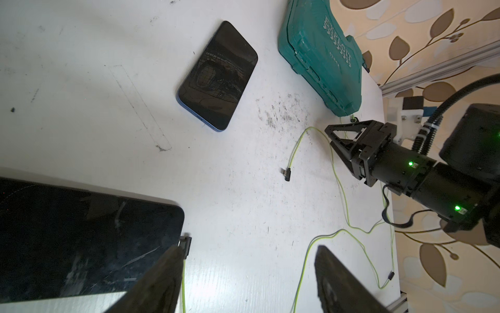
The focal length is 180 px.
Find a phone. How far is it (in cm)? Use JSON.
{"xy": [212, 87], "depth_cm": 22.6}
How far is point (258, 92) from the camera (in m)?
0.286
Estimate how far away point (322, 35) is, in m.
0.332
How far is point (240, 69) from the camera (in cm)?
25.8
